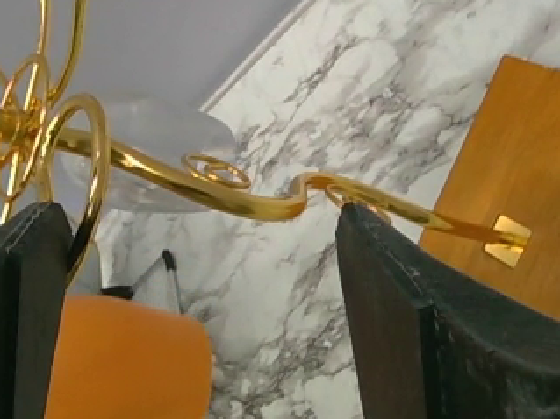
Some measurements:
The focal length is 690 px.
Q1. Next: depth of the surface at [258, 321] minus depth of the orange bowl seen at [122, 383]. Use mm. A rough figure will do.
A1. about 319 mm

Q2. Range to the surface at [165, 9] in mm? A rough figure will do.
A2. about 645 mm

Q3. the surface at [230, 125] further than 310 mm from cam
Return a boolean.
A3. true

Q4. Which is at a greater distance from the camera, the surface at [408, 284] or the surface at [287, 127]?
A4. the surface at [287, 127]

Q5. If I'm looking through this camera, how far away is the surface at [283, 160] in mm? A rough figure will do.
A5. about 647 mm

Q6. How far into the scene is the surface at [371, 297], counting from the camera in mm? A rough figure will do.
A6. about 117 mm

